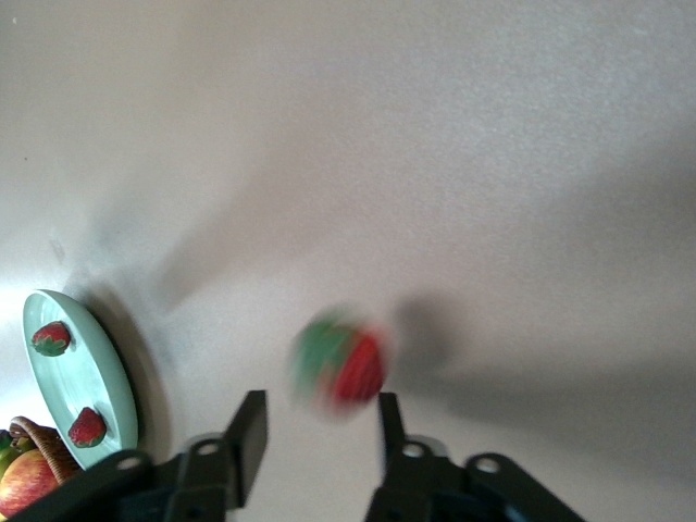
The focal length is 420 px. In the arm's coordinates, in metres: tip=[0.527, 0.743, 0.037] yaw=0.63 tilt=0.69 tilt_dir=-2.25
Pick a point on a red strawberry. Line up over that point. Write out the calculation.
Red strawberry: at (343, 376)
Spot straight below the gripper: (377, 375)
Offset right in the image ≈ 0.009 m (measured in the arm's xy plane; from this camera angle, the point appears left of the landing spot)
Offset up in the image ≈ 0.021 m
Image right, in the arm's axes = (cos(yaw), sin(yaw)) = (cos(0.63), sin(0.63)) = (0.808, 0.589)
Image up, in the arm's axes = (-sin(yaw), cos(yaw)) = (-0.589, 0.808)
Move = offset right × image right + offset up × image up = 0.009 × (0.808, 0.589) + 0.021 × (-0.589, 0.808) = (-0.005, 0.022) m
Target = tip + move = (0.527, 0.743) + (-0.005, 0.022) = (0.522, 0.765) m
Distance to move = √((-0.005)² + 0.022²) = 0.023 m
Lined up before the move (within 0.02 m)? 0.023 ≥ 0.02, so no
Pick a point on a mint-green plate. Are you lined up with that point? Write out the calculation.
Mint-green plate: at (75, 375)
Spot straight below the gripper: (377, 375)
Offset right in the image ≈ -0.395 m
Offset up in the image ≈ -0.140 m
Image right, in the arm's axes = (cos(yaw), sin(yaw)) = (cos(0.63), sin(0.63)) = (0.808, 0.589)
Image up, in the arm's axes = (-sin(yaw), cos(yaw)) = (-0.589, 0.808)
Move = offset right × image right + offset up × image up = -0.395 × (0.808, 0.589) + (-0.140) × (-0.589, 0.808) = (-0.237, -0.346) m
Target = tip + move = (0.527, 0.743) + (-0.237, -0.346) = (0.290, 0.397) m
Distance to move = √((-0.237)² + (-0.346)²) = 0.419 m
Lined up (within 0.02 m)? 0.419 ≥ 0.02, so no
